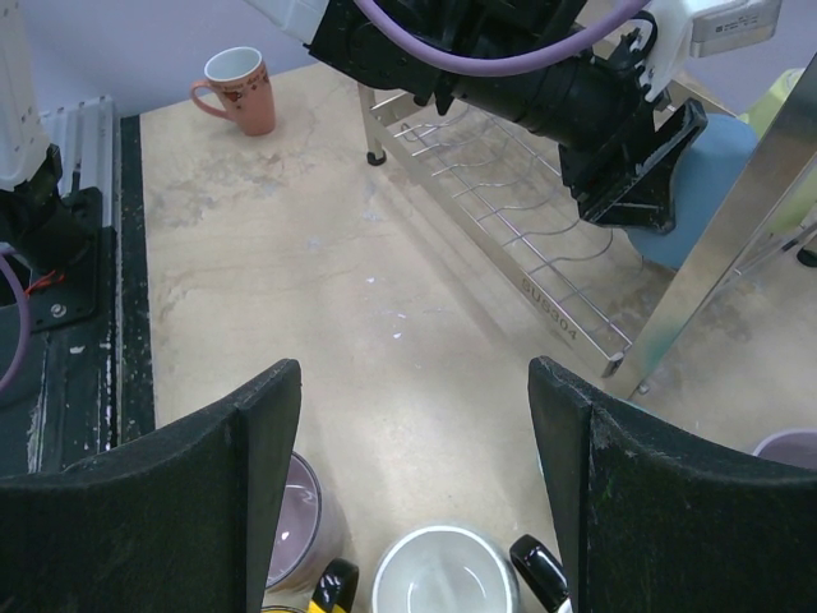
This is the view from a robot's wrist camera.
Taking rightward in the camera view as positive, is the sideways position of the lilac cup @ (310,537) minus that of the gripper negative or positive? Answer: negative
Fill the blank with right or left so the sentence is correct for the camera view: 'The gripper is not to the ___ of the black handle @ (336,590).' Answer: left
Which direction, right or left, do you sweep the lilac cup to get it closer to the gripper, as the camera sees it? Answer: right
